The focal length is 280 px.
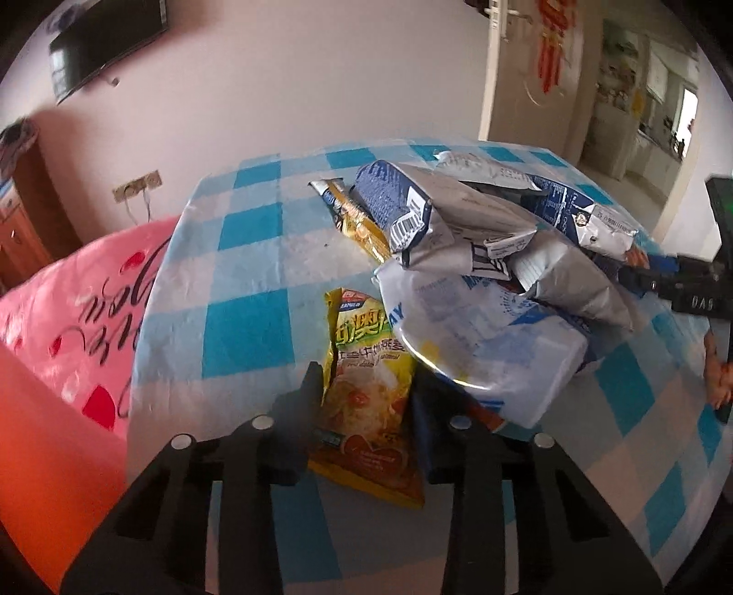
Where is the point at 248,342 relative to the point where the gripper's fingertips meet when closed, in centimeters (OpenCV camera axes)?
(-6.5, -1.0, 2.0)

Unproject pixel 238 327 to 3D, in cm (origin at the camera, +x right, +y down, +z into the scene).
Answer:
(-7.4, 1.7, 15.6)

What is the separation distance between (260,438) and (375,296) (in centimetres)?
11.3

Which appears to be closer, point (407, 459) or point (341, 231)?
point (407, 459)

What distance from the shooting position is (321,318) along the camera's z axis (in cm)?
16.0

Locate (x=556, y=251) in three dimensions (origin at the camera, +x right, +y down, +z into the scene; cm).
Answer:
(9.3, -2.3, 11.0)

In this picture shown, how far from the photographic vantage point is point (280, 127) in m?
1.082

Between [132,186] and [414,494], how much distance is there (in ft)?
5.599

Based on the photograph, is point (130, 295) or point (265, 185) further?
point (130, 295)

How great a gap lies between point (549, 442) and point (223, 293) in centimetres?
19.2

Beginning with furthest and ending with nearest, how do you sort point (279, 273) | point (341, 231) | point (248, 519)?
1. point (341, 231)
2. point (279, 273)
3. point (248, 519)

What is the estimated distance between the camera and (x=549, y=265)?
0.109m

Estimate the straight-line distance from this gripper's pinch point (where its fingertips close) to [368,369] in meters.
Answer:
0.024

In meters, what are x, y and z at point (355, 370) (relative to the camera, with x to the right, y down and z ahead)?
(-0.003, 0.028, 0.109)

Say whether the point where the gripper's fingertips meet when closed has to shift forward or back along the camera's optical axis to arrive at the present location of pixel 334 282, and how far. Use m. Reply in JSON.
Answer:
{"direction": "forward", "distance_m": 0.047}

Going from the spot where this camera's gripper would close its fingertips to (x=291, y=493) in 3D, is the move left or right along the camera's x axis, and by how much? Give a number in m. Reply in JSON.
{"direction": "left", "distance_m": 0.031}

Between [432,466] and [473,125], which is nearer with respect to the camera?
[432,466]

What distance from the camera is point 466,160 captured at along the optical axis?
20.2 centimetres

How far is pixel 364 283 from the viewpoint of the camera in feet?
0.580

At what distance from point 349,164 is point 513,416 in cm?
29.8

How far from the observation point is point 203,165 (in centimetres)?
111.3

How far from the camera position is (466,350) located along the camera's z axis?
0.295ft

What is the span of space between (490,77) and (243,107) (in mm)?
1037

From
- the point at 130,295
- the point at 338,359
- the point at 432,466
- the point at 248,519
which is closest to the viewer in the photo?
the point at 248,519

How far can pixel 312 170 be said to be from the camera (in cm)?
28.6

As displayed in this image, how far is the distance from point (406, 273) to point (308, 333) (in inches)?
2.82

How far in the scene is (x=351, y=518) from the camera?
9.3 centimetres
